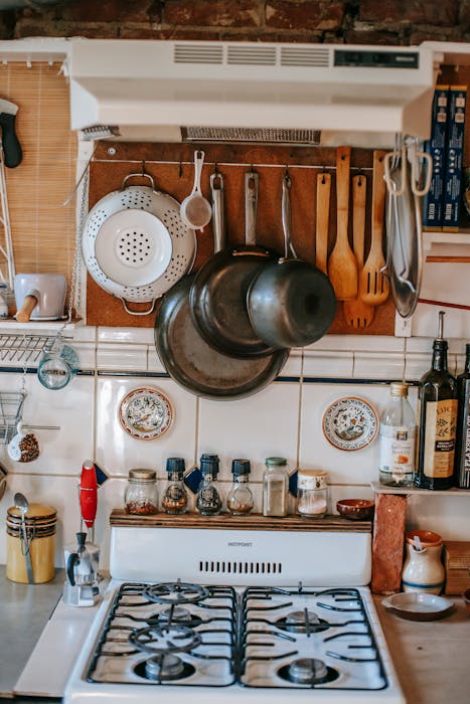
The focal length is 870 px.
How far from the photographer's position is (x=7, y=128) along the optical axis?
2.18 m

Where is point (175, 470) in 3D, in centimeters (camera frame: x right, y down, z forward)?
(-15, 29, 217)

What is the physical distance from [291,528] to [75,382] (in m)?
0.66

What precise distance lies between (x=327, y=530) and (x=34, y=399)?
0.82 metres

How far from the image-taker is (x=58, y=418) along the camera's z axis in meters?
2.26

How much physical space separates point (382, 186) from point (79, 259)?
0.78 meters

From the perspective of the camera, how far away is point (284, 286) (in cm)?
201

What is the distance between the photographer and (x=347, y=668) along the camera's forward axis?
69.4 inches

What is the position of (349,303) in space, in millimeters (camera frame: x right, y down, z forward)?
(288, -122, 2188)

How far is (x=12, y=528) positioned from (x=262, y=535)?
625mm

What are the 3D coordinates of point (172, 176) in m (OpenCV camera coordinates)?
(-0.16, -0.44, 2.18)

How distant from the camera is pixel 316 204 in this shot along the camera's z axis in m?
2.19

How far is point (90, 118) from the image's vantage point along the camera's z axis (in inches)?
66.6

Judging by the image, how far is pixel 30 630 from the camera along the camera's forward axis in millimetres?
1919

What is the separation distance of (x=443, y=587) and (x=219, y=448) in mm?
659

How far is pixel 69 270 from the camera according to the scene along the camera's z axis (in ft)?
7.32

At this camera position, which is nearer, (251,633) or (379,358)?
(251,633)

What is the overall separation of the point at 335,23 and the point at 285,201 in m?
0.46

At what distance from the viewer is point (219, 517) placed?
2.19 metres
